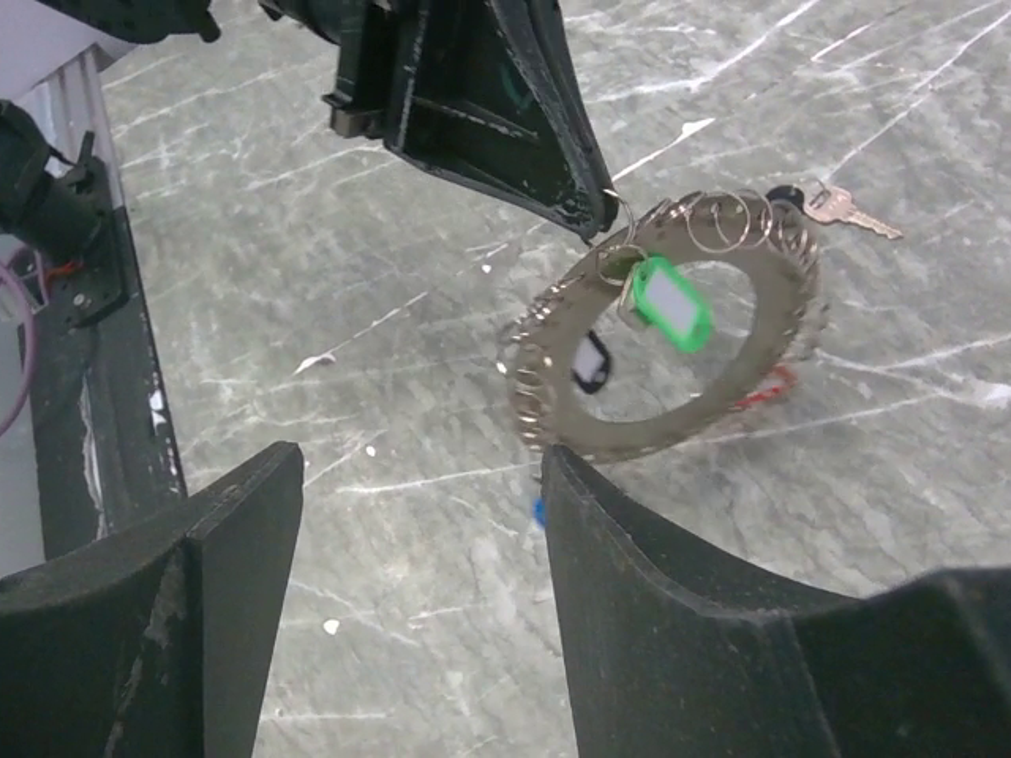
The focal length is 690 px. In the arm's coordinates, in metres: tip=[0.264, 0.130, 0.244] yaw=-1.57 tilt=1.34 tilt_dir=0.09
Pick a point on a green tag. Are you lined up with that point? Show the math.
Green tag: at (670, 303)
Spot straight below the gripper: (594, 605)
Offset right in the image ≈ 0.058 m
Offset up in the image ≈ 0.074 m
Image right, in the arm's axes = (cos(yaw), sin(yaw)) = (cos(-1.57), sin(-1.57)) = (0.001, -1.000)
Image up, in the arm's axes = (-sin(yaw), cos(yaw)) = (1.000, 0.001)
Move = offset right · image right + offset up · image up = 0.058 · (0.001, -1.000) + 0.074 · (1.000, 0.001) = (0.074, -0.058) m
Target = tip + move = (0.264, 0.130) + (0.074, -0.058) = (0.338, 0.072) m
Length of the move = √(0.074² + (-0.058)²) = 0.094 m
Lined up (within 0.02 m)? 0.094 ≥ 0.02, so no
